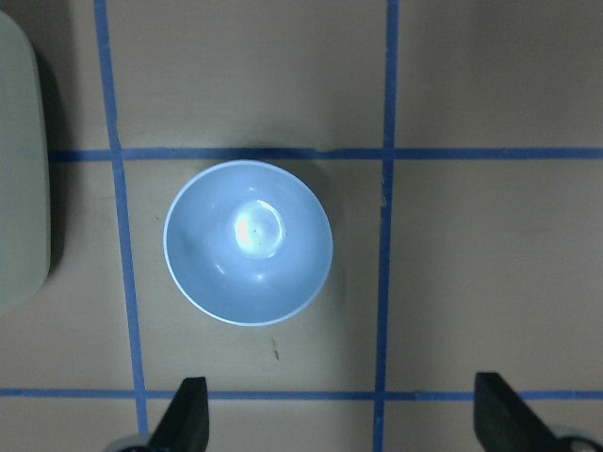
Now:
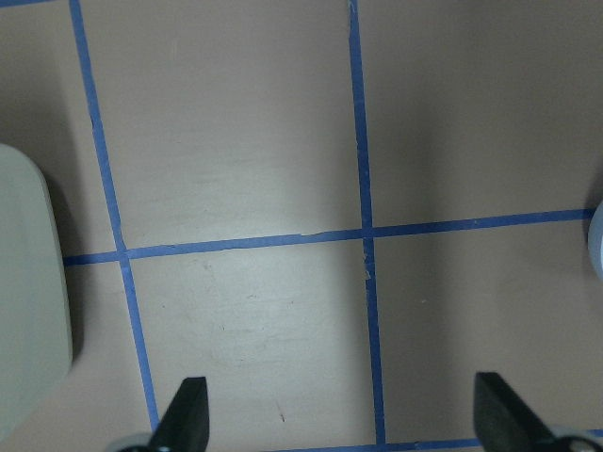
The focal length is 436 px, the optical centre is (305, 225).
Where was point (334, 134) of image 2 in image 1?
[364, 37]
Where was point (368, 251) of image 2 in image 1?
[387, 175]
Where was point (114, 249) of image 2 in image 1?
[107, 146]
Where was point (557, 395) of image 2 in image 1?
[569, 351]
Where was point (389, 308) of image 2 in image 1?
[403, 240]
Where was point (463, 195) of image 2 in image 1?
[496, 120]
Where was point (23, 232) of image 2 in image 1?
[5, 108]
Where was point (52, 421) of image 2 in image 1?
[19, 340]
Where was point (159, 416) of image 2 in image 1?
[140, 343]
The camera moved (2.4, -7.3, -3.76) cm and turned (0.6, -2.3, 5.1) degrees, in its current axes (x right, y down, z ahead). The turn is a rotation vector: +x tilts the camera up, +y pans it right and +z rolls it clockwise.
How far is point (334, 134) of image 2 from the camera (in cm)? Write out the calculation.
Match in image 1: (364, 37)
Lens distortion: small
With the camera's turn undone = (364, 37) rotated by (-0.6, 2.3, -5.1) degrees = (365, 36)
Disparity in y = 36 − 134 = -98 px
Pixels from centre = 36 − 225 = -189 px
Depth = (focal length × move down − pixels from centre × move ahead) ÷ disparity = (436 × (-7.3) − (-189) × (-3.76)) ÷ (-98) = (-3182.8 − 710.64) ÷ (-98) = -3893.44 ÷ (-98) = 39.7 cm
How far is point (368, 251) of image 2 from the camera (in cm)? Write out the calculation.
Match in image 1: (387, 175)
Lens distortion: small
With the camera's turn undone = (387, 175) rotated by (-0.6, 2.3, -5.1) degrees = (401, 171)
Disparity in y = 171 − 251 = -80 px
Pixels from centre = 171 − 225 = -54 px
Depth = (focal length × move down − pixels from centre × move ahead) ÷ disparity = (436 × (-7.3) − (-54) × (-3.76)) ÷ (-80) = (-3182.8 − 203.04) ÷ (-80) = -3385.84 ÷ (-80) = 42.3 cm
